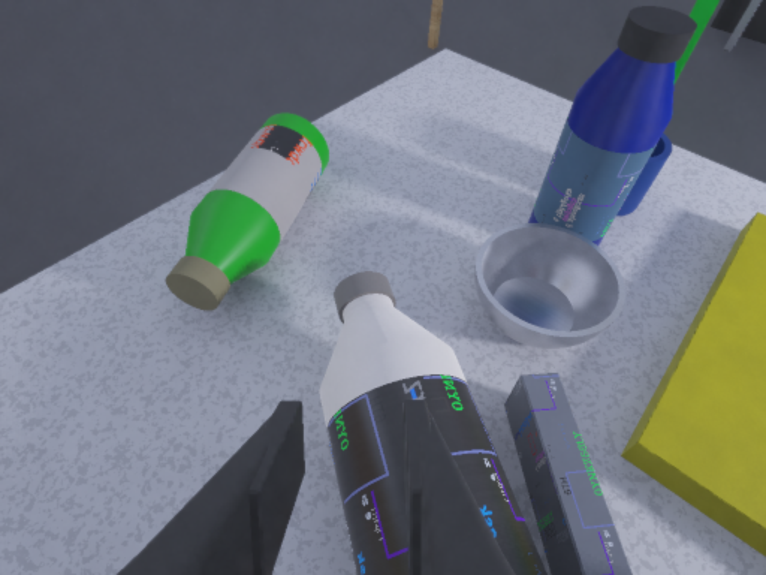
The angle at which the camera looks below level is 52°.
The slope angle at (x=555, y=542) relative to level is 90°.
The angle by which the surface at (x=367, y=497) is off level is 48°.
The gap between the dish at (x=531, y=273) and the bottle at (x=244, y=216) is 0.115 meters.
